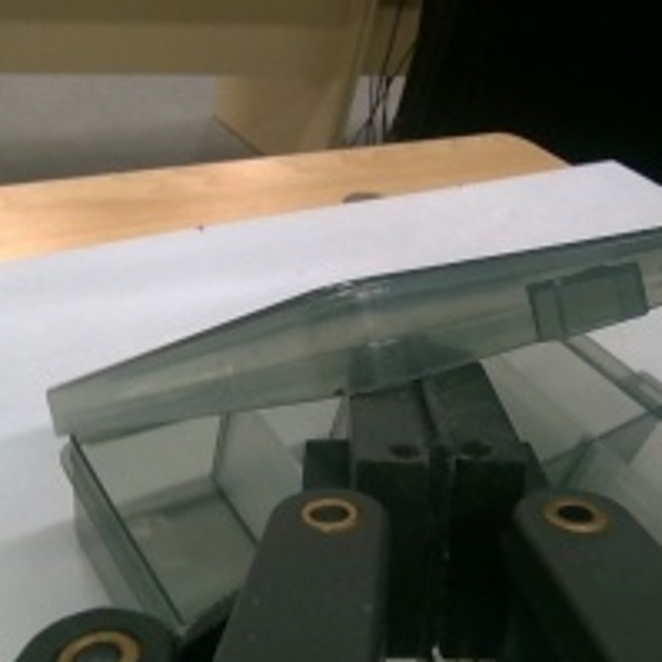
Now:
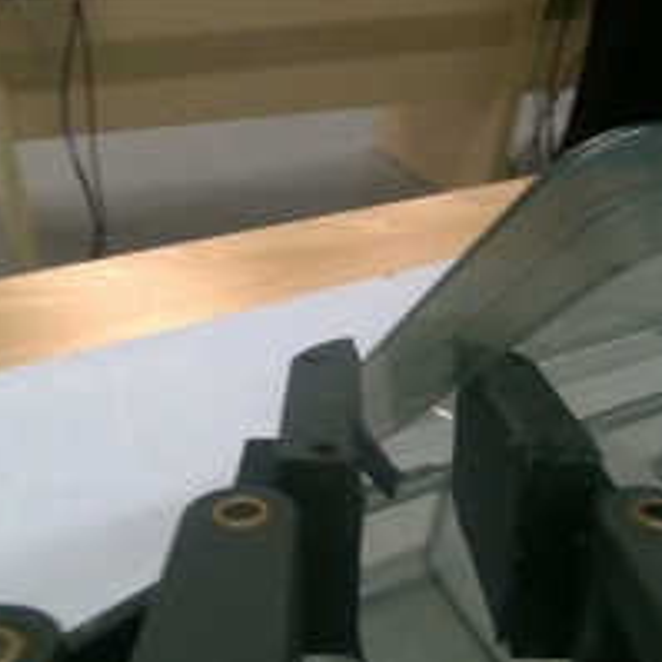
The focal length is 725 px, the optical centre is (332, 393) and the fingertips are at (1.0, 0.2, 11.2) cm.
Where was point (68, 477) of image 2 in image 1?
out of view
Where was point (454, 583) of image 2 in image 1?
[238, 497]
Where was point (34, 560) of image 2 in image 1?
out of view
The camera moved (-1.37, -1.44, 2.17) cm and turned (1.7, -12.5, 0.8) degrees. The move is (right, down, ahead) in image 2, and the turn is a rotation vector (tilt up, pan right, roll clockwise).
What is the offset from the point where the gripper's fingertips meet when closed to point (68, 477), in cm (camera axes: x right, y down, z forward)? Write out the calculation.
Same point in image 1: out of view, so can't triangulate
Estimated depth ~ 23.2 cm
Right of the camera = (x - centre x) * depth / focal length = (68 - 332) * 23.2 / 725 = -8.4 cm
Down from the camera = (y - centre y) * depth / focal length = (477 - 393) * 23.2 / 725 = 2.7 cm
Offset = (right, down, depth) - fingertips = (-8.4, 2.7, 23.2) - (1.0, 0.2, 11.2) = (-9.4, 2.5, 12.0) cm
Between the fingers? no
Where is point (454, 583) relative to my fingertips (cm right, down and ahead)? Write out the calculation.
Same point in image 1: (238, 497)
Lens distortion: small
With the camera's turn undone = (238, 497) rotated by (-1.7, 12.5, -0.8) degrees = (398, 519)
Parallax in y = 519 - 583 = -64 px
Pixels from centre = 519 - 393 = 126 px
Depth = (focal length * move down - pixels from centre * move ahead) / parallax = (725 * (-1.44) - 126 * 2.17) / (-64) = (-1044 - 273.42) / (-64) = -1317.42 / (-64) = 20.6 cm
Right of the camera = (x - centre x) * depth / focal length = (454 - 332) * 20.6 / 725 = 3.5 cm
Down from the camera = (y - centre y) * depth / focal length = (583 - 393) * 20.6 / 725 = 5.4 cm
Offset = (right, down, depth) - fingertips = (3.5, 5.4, 20.6) - (1.0, 0.2, 11.2) = (2.5, 5.2, 9.4) cm
Between the fingers? no
